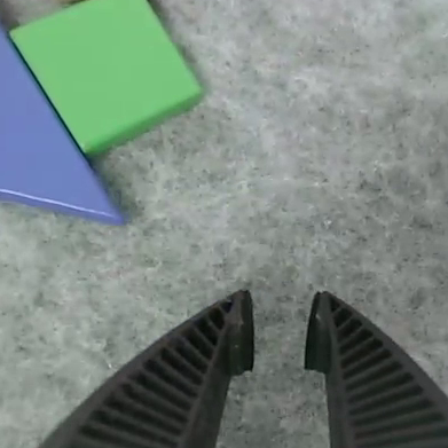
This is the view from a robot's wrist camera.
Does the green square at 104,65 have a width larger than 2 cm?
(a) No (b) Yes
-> (b) Yes
